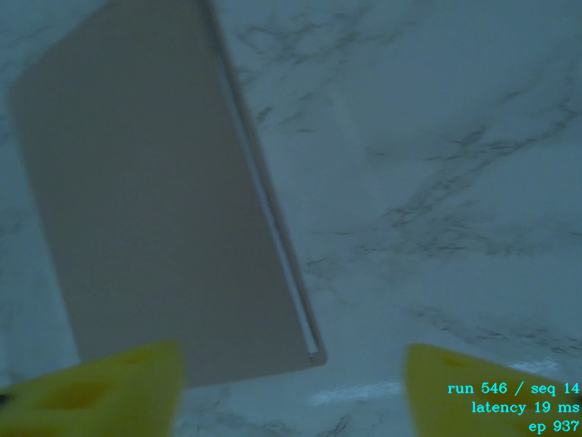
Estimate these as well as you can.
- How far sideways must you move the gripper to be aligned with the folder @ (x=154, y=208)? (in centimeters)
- 11.7 centimetres to the left
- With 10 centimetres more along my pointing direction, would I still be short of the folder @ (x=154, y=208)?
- yes
